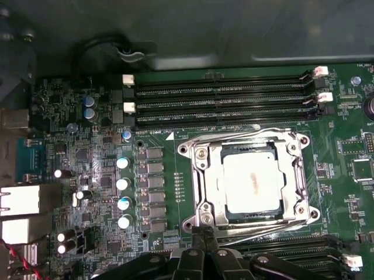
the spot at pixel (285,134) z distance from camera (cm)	17.6
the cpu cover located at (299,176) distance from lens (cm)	17.0
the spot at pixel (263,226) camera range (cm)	16.7
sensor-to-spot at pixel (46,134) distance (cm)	16.8
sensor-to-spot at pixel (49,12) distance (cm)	11.4
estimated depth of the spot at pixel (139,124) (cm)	16.9
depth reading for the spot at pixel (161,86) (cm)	17.6
